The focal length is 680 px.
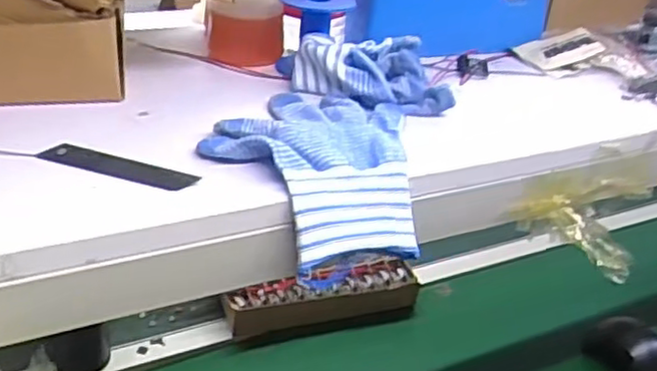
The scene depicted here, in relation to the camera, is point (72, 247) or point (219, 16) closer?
point (72, 247)

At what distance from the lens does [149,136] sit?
0.447m

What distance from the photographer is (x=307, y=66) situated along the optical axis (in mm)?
538

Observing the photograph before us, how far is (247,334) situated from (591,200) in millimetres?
600

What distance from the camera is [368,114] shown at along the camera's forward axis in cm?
48.5

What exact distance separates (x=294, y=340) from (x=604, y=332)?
468mm

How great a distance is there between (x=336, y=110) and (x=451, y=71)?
17.3 centimetres

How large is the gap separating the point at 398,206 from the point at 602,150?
20.2 cm

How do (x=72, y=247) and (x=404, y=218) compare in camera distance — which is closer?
(x=72, y=247)

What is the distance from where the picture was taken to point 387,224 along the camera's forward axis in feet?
1.353

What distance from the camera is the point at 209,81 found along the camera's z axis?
542 millimetres

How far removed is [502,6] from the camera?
661 mm

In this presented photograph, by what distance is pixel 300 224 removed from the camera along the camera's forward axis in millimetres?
392

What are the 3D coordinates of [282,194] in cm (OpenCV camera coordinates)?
(-2.7, 0.5, 39.6)

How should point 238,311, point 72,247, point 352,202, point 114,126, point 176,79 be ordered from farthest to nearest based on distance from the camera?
point 238,311 → point 176,79 → point 114,126 → point 352,202 → point 72,247

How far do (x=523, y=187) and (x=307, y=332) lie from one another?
621mm

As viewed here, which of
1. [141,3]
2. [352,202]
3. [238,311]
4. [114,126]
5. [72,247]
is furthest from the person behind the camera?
[238,311]

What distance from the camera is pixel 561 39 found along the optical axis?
0.681 meters

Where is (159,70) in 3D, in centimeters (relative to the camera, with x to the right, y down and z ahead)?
(-13.9, -9.4, 55.3)

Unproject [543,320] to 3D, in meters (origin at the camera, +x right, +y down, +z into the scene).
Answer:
(0.328, 0.206, 1.048)

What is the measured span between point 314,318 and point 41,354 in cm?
38.9

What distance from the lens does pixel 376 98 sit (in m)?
0.503
